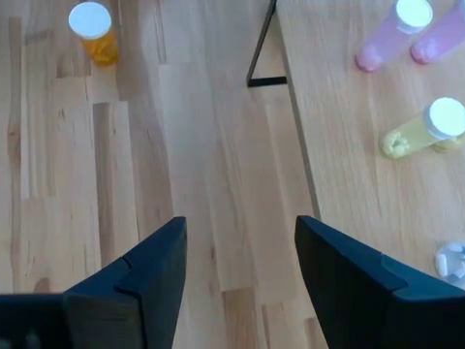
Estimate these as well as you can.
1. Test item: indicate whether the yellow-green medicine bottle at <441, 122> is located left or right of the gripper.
right
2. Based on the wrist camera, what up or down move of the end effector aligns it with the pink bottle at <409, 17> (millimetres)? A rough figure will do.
up by 82
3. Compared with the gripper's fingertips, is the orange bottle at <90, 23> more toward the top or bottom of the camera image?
top
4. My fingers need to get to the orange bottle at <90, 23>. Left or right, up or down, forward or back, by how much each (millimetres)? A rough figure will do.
left by 154, then up by 92, then forward by 294
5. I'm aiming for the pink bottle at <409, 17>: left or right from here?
right
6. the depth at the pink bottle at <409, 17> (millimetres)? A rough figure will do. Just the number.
214
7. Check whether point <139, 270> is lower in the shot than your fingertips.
yes
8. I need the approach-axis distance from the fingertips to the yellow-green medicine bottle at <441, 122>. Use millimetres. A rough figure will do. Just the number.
101
